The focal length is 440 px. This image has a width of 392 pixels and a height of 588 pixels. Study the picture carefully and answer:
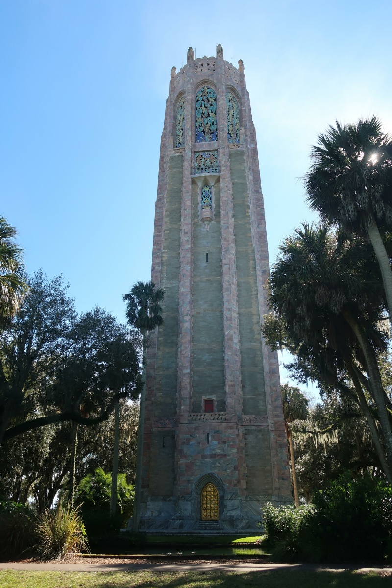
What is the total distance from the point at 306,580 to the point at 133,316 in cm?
2054

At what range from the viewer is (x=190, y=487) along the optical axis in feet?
84.1

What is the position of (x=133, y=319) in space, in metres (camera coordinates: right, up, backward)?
(-3.91, -1.58, -27.61)

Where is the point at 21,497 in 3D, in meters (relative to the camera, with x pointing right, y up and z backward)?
(-13.84, -16.09, -34.94)

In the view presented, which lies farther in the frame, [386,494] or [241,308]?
[241,308]

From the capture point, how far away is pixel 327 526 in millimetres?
11250

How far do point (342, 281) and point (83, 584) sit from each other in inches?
480

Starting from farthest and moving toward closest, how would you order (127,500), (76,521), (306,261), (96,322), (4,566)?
(127,500) → (96,322) → (306,261) → (76,521) → (4,566)

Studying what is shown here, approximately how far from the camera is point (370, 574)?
345 inches

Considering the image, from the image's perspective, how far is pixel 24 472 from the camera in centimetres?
3162

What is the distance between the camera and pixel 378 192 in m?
15.3

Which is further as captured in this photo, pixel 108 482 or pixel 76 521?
pixel 108 482

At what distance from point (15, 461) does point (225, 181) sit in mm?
24916

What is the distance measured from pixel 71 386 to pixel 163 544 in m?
8.16

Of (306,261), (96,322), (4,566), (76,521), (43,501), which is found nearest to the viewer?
(4,566)

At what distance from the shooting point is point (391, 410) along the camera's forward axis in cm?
1688

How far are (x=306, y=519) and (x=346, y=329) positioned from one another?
7.42m

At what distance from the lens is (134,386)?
945 inches

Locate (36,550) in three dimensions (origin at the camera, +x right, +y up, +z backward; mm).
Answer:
(-4480, -7183, -12352)

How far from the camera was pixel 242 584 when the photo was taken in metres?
8.26

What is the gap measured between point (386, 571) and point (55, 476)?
34.1 metres

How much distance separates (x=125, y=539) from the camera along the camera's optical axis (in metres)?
16.6
